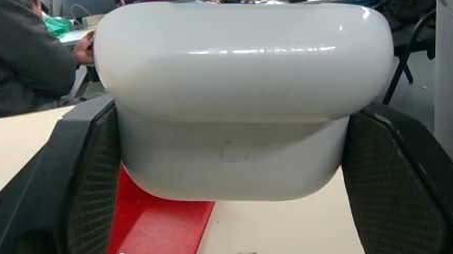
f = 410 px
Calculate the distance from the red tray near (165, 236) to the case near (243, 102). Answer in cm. The distance is about 23.8 centimeters.
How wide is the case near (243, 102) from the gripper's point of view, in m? Best guess: 0.049 meters.
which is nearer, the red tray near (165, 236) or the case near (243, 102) That's the case.
